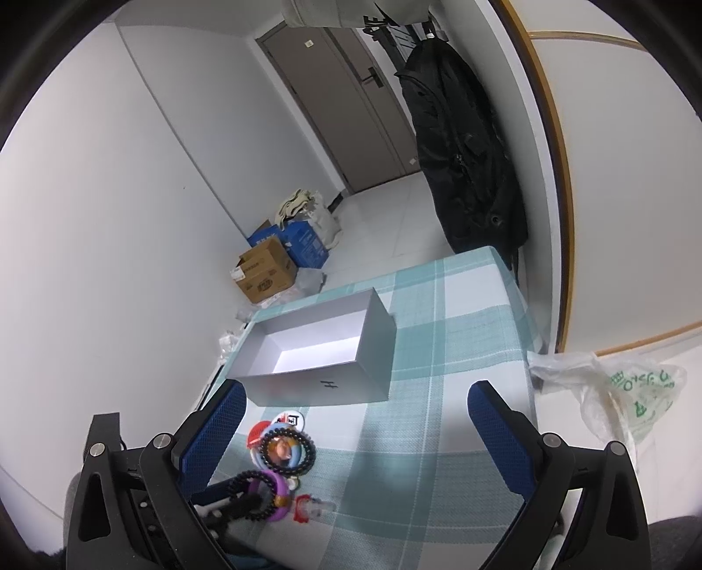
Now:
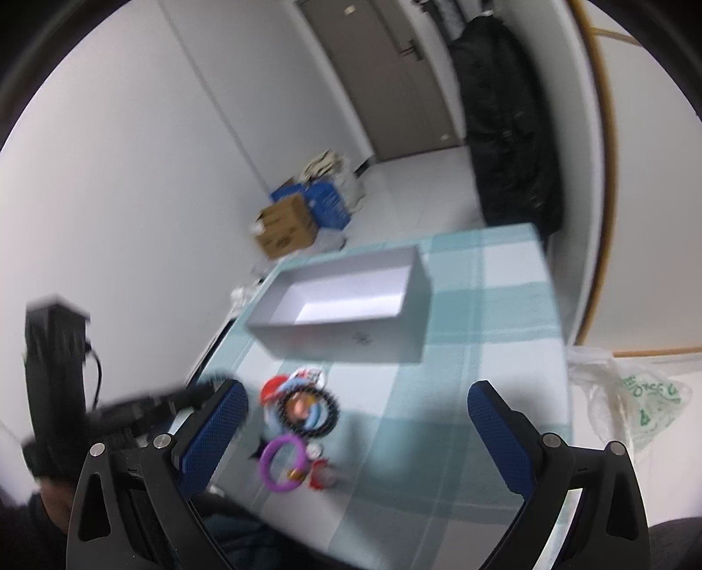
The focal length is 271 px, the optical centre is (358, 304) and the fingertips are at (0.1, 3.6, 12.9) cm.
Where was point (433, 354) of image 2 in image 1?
[399, 389]
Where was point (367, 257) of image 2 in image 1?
[332, 303]
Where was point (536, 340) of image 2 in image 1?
[497, 365]
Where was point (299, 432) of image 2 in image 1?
[283, 472]
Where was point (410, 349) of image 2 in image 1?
[376, 388]
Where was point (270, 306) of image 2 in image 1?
[248, 358]
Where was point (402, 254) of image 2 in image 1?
[361, 298]
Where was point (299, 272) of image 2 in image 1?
[273, 323]
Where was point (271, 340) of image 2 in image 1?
[253, 389]
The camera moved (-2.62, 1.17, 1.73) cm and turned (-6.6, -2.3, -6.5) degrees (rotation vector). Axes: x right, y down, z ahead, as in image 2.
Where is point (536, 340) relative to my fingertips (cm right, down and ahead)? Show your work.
In image 1: (497, 365)
Lens distortion: too large to triangulate
Depth by eye ~ 19.0 cm
Right of the camera ~ 14.9 cm
Down from the camera ~ 3.0 cm
From the fingertips = (right, down, depth) - fingertips = (14.9, 3.0, 19.0) - (0.1, 3.6, 12.9) = (14.8, -0.6, 6.1) cm
Would the fingertips close on that exact spot? no
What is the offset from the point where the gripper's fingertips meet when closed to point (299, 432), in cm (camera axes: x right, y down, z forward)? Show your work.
In image 1: (283, 472)
Lens distortion: too large to triangulate
Depth by eye ~ 20.8 cm
Right of the camera ~ -5.0 cm
Down from the camera ~ 11.0 cm
From the fingertips = (right, down, depth) - fingertips = (-5.0, 11.0, 20.8) - (0.1, 3.6, 12.9) = (-5.1, 7.4, 7.9) cm
Would the fingertips close on that exact spot? no
